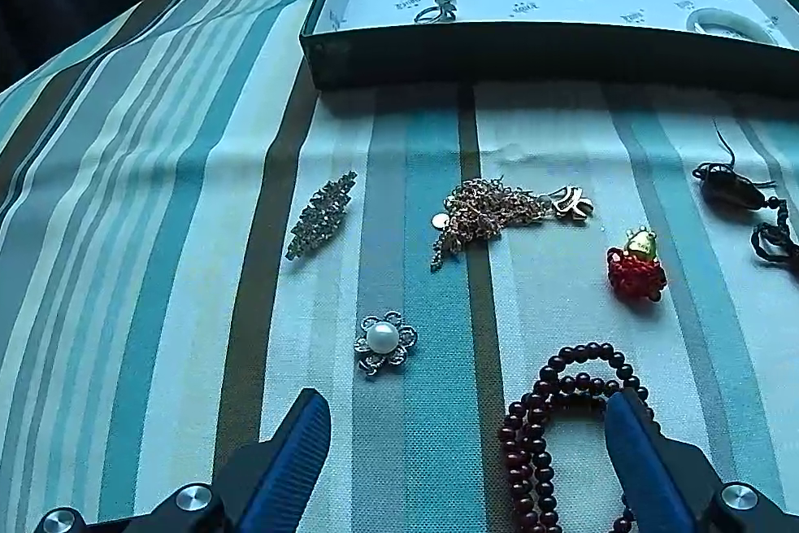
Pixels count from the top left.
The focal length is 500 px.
(1) How much is the width of the small red knot charm at (636, 268)? In inches, please. Number only.
Solution: 0.8
(2) Between the small red knot charm at (636, 268) and the dark green box at (575, 61), which is at greater depth?
Solution: dark green box
(3) what is distance between the pearl flower brooch at (386, 343) and the small red knot charm at (636, 268)
In inches, please. Number only.
Solution: 3.5
(4) Seen from the camera, which is farther off, the striped cloth at (145, 252) or the pearl flower brooch at (386, 343)?
Solution: striped cloth
